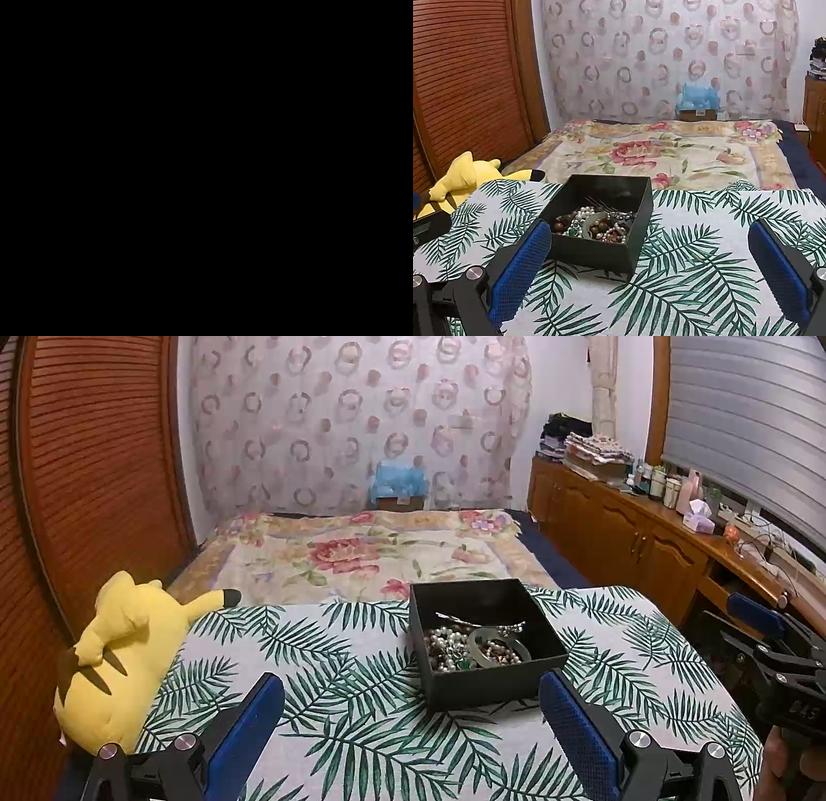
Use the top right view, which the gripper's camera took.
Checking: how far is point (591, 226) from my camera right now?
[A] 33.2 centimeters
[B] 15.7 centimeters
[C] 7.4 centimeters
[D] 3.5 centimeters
[A] 33.2 centimeters
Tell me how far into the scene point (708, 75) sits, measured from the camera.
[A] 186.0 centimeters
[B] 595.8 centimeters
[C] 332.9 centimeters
[A] 186.0 centimeters
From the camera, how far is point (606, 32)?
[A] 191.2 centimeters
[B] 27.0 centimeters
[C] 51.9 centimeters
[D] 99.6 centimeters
[A] 191.2 centimeters
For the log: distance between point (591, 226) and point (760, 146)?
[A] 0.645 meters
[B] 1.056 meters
[B] 1.056 meters
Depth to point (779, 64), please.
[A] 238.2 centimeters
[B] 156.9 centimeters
[B] 156.9 centimeters
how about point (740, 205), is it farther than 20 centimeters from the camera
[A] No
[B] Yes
[B] Yes
